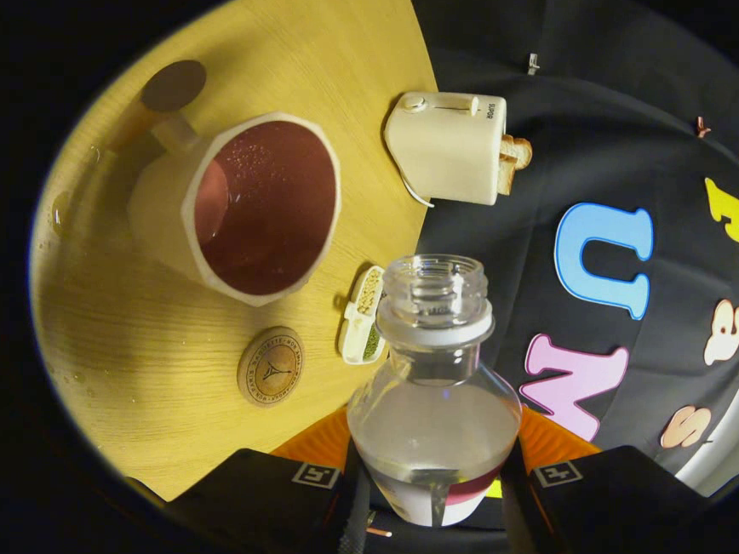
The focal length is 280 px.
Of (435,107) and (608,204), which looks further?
(608,204)

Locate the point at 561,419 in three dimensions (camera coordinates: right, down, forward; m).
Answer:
(0.464, 0.431, 0.498)

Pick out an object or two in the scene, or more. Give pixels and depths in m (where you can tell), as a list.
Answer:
- toaster (452, 148): 0.315 m
- small two-part dish (363, 315): 0.388 m
- bench (141, 368)

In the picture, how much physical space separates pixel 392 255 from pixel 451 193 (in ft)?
0.546

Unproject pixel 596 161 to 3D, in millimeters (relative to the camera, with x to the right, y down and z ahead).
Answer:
(607, -396, 527)

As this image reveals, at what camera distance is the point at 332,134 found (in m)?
0.268

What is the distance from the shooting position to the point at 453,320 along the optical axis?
0.076 meters

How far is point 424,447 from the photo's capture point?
0.072 metres

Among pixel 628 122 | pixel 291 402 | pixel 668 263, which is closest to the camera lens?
pixel 291 402

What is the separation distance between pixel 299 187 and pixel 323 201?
2.0 centimetres

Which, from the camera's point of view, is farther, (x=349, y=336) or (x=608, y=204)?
(x=608, y=204)

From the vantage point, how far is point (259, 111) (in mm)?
172

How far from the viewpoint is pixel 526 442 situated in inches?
2.86

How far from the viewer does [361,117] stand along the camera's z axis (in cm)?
30.3

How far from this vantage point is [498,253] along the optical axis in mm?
613

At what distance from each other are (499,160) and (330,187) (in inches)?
12.29

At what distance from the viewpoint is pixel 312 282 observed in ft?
1.001

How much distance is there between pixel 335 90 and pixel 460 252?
0.517 meters
